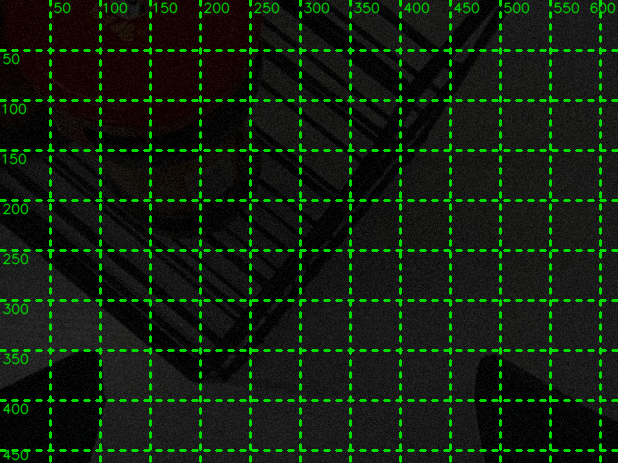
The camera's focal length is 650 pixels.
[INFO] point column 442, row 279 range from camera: 441 mm
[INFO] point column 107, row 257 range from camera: 433 mm
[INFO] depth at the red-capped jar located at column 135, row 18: 170 mm
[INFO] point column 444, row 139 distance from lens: 462 mm
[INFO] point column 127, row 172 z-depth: 212 mm
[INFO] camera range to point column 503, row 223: 451 mm
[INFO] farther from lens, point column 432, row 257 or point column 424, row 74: point column 432, row 257
